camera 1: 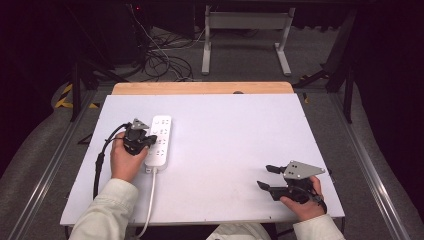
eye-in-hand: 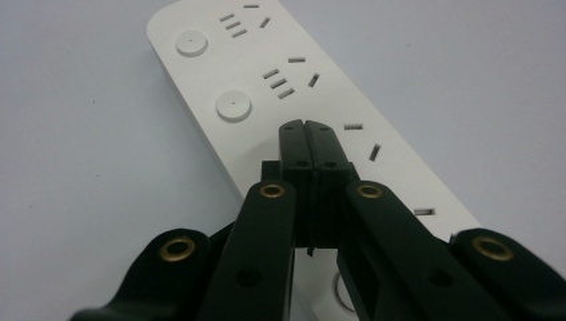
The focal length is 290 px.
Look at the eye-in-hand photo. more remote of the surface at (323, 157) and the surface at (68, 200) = the surface at (68, 200)
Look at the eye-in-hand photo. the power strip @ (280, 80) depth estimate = 12.9 cm
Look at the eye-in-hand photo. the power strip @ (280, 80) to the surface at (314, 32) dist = 7.4 cm
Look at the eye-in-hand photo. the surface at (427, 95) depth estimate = 16.5 cm
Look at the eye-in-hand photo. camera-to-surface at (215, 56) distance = 13.4 cm
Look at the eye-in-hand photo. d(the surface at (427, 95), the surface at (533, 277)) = 13.1 cm
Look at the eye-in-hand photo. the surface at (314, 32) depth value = 18.3 cm
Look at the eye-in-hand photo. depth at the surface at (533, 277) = 5.3 cm
